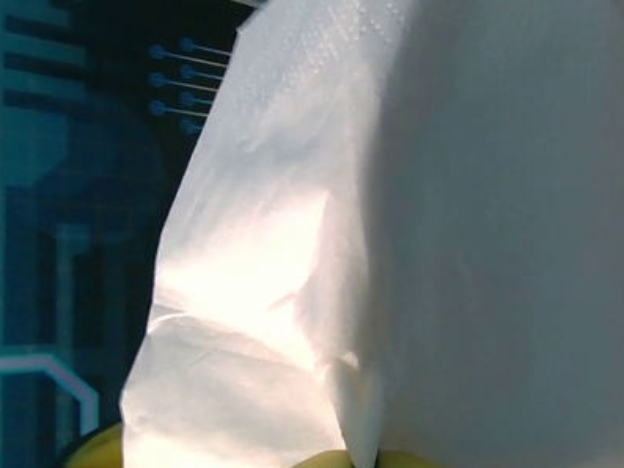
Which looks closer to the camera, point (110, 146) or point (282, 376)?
point (282, 376)

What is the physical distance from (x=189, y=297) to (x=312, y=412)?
0.05 meters

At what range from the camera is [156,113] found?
79.5cm

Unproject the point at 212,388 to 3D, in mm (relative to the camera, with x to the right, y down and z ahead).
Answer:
(-19, 31, 123)

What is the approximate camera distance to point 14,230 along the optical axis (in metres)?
0.69

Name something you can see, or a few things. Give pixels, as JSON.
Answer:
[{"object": "white napkin", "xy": [484, 189]}]

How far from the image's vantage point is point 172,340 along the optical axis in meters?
0.14

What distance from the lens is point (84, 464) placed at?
0.23 m

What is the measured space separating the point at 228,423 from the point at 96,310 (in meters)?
0.65

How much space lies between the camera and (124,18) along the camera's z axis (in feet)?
2.60

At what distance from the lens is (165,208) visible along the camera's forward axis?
0.78 meters

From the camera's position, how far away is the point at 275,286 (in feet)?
0.36

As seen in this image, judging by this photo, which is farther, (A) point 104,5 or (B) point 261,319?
(A) point 104,5

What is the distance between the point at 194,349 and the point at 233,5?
32.42 inches

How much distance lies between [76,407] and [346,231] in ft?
2.23

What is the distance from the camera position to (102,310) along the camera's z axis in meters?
0.73

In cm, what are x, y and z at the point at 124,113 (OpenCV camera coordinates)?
(-22.7, -14.6, 77.5)

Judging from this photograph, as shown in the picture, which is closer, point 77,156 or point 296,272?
point 296,272
